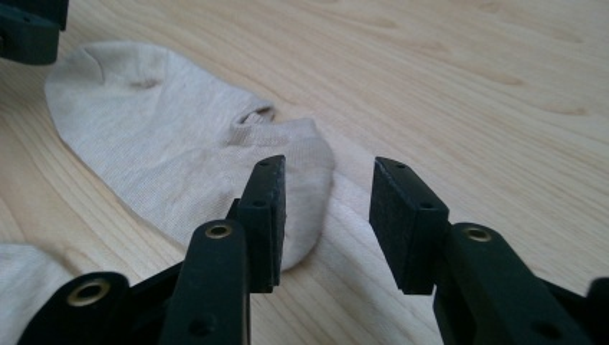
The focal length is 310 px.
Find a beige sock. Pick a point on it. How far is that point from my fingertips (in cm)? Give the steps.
Where the fingertips would meet: at (328, 190), depth ~ 11.2 cm
Beige sock: at (171, 132), depth ~ 16.7 cm
Ahead = object depth - fingertip depth = 16.7 - 11.2 = 5.5 cm
Right of the fingertips ~ -8.0 cm
Down from the fingertips ~ -2.8 cm
Straight-line distance = sqrt(ahead**2 + right**2 + down**2) = sqrt(5.5**2 + (-8.0)**2 + (-2.8)**2) = 10.1 cm
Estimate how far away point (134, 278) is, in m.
0.129
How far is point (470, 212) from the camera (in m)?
0.137
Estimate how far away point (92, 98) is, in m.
0.186
